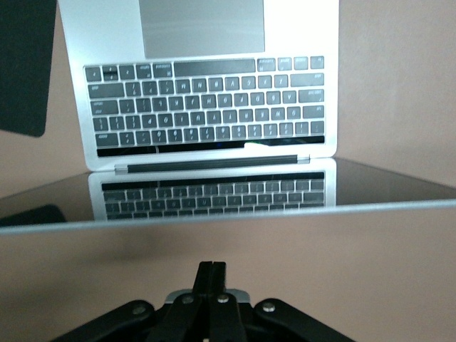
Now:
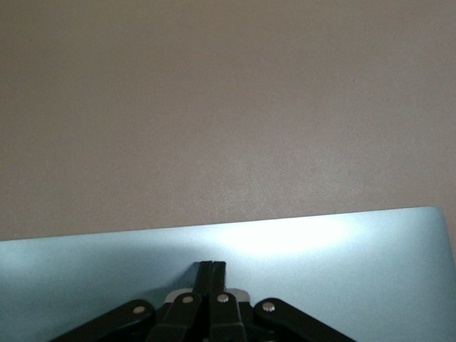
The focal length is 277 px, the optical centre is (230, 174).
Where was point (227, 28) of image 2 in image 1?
out of view
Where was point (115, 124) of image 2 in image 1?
out of view
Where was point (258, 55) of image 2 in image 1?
out of view
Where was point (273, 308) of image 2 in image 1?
on the gripper
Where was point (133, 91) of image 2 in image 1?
out of view
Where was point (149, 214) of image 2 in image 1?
out of view
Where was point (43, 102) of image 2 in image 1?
out of view
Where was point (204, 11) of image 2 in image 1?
out of view
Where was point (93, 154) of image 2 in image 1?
out of view
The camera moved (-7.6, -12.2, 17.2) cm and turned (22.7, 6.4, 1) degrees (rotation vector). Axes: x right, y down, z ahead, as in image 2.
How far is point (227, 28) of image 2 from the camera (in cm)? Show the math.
In image 1: out of view, so can't triangulate
Estimated depth ≈ 21.1 cm
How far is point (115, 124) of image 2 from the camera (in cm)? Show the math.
In image 1: out of view, so can't triangulate
Estimated depth ≈ 18.3 cm
